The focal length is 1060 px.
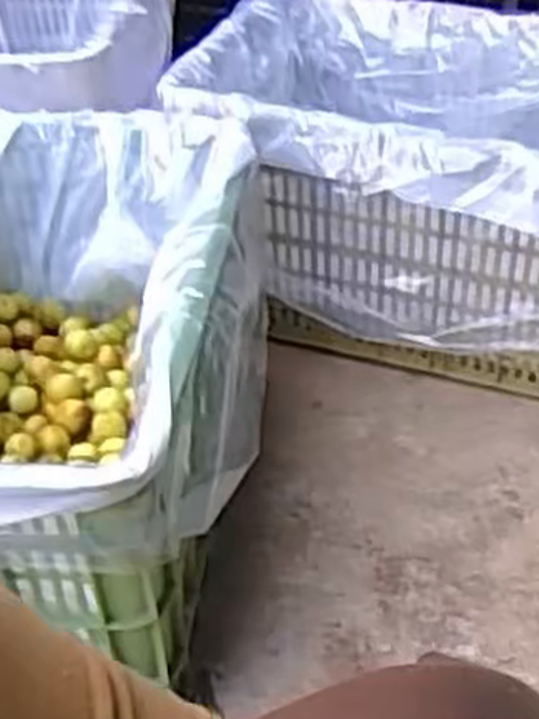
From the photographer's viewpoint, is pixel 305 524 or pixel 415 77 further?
pixel 415 77

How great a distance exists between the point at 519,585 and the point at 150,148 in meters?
0.594

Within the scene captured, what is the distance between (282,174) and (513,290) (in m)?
0.290

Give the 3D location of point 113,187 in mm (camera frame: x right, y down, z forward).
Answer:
(-162, -178, 1164)

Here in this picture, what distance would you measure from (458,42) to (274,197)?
0.339 metres

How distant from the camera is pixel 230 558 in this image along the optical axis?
1.095 metres

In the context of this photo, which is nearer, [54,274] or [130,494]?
[130,494]

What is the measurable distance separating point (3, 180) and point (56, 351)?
19.1 centimetres

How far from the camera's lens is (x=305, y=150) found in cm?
117.2

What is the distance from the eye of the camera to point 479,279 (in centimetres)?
121.6

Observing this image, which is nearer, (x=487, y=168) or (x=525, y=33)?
(x=487, y=168)

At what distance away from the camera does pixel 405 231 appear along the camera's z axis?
1218 mm

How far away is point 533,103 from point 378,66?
0.670 feet

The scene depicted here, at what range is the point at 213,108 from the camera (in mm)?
1194

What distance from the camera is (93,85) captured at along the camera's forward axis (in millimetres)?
1272

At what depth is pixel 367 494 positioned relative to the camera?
1.150 meters

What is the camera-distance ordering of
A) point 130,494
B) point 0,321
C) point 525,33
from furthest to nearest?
1. point 525,33
2. point 0,321
3. point 130,494

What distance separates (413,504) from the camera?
1.136 meters

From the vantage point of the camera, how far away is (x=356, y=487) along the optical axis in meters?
1.164

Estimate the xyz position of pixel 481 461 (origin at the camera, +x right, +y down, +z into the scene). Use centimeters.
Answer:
(24.1, 11.6, 118.6)

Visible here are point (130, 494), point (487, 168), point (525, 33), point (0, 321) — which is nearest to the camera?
point (130, 494)

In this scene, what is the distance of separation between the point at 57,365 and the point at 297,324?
32.0 centimetres

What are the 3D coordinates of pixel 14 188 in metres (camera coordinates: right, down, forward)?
(-0.276, -0.182, 1.213)
